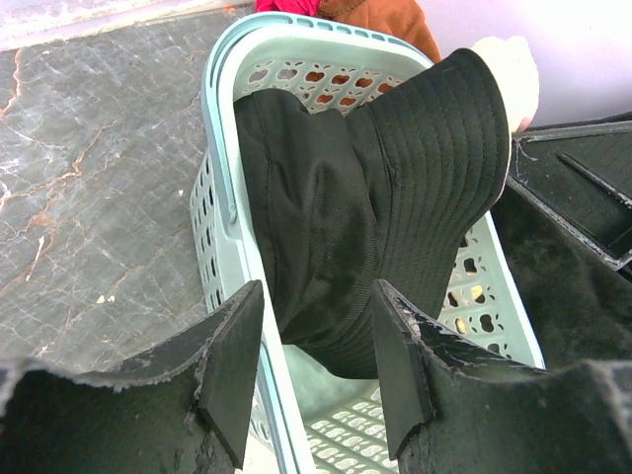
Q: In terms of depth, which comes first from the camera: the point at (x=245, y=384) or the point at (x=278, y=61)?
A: The point at (x=245, y=384).
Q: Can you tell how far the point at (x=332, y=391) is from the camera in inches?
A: About 14.4 inches.
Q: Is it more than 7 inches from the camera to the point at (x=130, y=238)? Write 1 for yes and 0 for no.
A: 1
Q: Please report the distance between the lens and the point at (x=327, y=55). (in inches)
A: About 9.6 inches.
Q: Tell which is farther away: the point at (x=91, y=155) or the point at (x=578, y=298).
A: The point at (x=578, y=298).
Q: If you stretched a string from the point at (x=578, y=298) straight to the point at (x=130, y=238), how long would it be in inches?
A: About 16.7 inches.
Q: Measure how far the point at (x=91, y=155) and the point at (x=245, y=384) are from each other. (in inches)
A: About 11.3 inches.
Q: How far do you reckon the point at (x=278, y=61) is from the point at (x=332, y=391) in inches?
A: About 11.4 inches.
